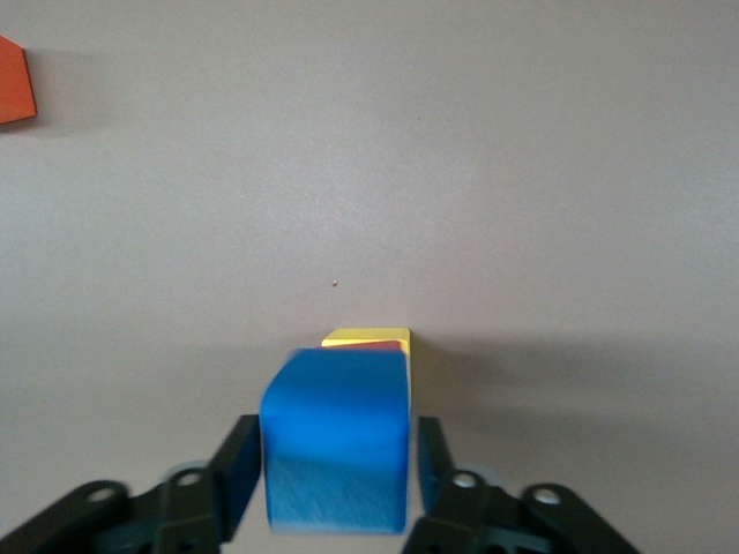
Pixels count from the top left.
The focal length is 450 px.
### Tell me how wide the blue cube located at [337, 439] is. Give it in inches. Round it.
I'd say 2 inches.

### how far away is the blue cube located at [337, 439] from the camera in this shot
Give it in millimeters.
142 millimeters from the camera.

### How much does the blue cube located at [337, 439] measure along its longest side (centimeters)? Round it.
It comes to about 7 centimeters.

